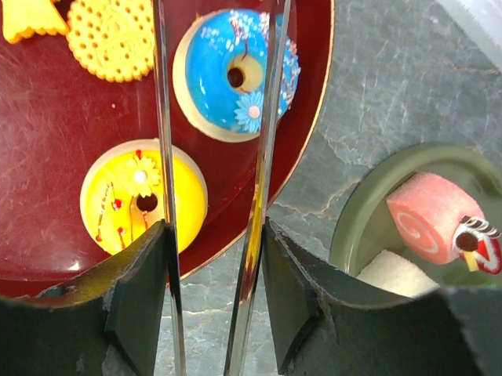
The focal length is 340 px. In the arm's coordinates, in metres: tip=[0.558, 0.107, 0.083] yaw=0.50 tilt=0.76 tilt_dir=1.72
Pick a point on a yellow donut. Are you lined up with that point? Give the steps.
Yellow donut: at (121, 203)
Spot straight below the gripper: (195, 209)
Offset right in the picture ≈ -0.038 m
Offset up in the picture ≈ 0.006 m
Picture right, in the arm's axes = (cos(yaw), sin(yaw)) = (cos(0.50), sin(0.50)) = (0.878, 0.479)
Picture up, in the arm's axes = (-sin(yaw), cos(yaw)) = (-0.479, 0.878)
Move = offset right × picture right + offset up × picture up = -0.038 × (0.878, 0.479) + 0.006 × (-0.479, 0.878) = (-0.036, -0.013) m
Target = tip + move = (0.558, 0.107) + (-0.036, -0.013) = (0.522, 0.094) m
Distance to move = √((-0.036)² + (-0.013)²) = 0.038 m
Lined up (within 0.02 m)? 0.038 ≥ 0.02, so no
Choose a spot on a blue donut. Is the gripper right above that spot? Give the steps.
Blue donut: at (228, 42)
Spot straight below the gripper: (195, 209)
Offset right in the picture ≈ 0.016 m
Offset up in the picture ≈ 0.084 m
Picture right, in the arm's axes = (cos(yaw), sin(yaw)) = (cos(0.50), sin(0.50)) = (0.878, 0.479)
Picture up, in the arm's axes = (-sin(yaw), cos(yaw)) = (-0.479, 0.878)
Move = offset right × picture right + offset up × picture up = 0.016 × (0.878, 0.479) + 0.084 × (-0.479, 0.878) = (-0.026, 0.081) m
Target = tip + move = (0.558, 0.107) + (-0.026, 0.081) = (0.532, 0.188) m
Distance to move = √((-0.026)² + 0.081²) = 0.085 m
Lined up (within 0.02 m)? 0.085 ≥ 0.02, so no
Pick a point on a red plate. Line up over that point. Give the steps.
Red plate: at (6, 119)
Spot straight below the gripper: (195, 209)
Offset right in the picture ≈ -0.092 m
Offset up in the picture ≈ 0.047 m
Picture right, in the arm's axes = (cos(yaw), sin(yaw)) = (cos(0.50), sin(0.50)) = (0.878, 0.479)
Picture up, in the arm's axes = (-sin(yaw), cos(yaw)) = (-0.479, 0.878)
Move = offset right × picture right + offset up × picture up = -0.092 × (0.878, 0.479) + 0.047 × (-0.479, 0.878) = (-0.103, -0.003) m
Target = tip + move = (0.558, 0.107) + (-0.103, -0.003) = (0.455, 0.104) m
Distance to move = √((-0.103)² + (-0.003)²) = 0.103 m
Lined up before the move (within 0.02 m)? 0.103 ≥ 0.02, so no
